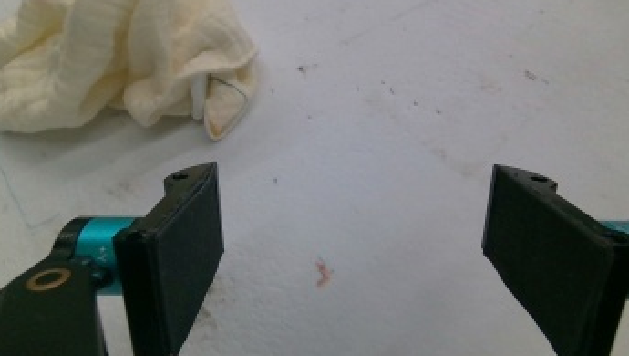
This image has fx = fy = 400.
Input: Distance from camera to the cloth near (112, 52): does it exceed 31 centimeters?
Output: no
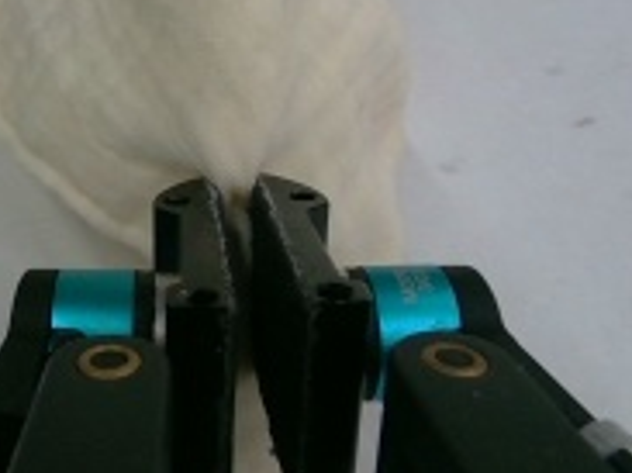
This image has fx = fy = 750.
Input: Distance from camera to the point at (360, 74): does it exceed 30 centimeters?
Output: no
